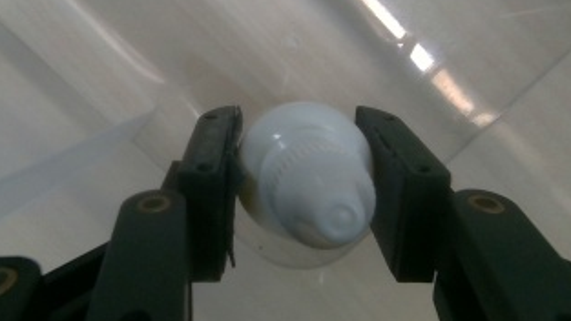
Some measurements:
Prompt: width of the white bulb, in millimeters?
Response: 26 millimetres

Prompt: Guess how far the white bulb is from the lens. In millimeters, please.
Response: 71 millimetres

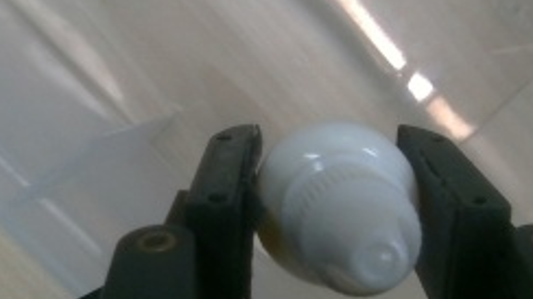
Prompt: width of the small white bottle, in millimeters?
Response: 27 millimetres

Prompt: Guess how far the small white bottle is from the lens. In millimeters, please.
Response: 73 millimetres

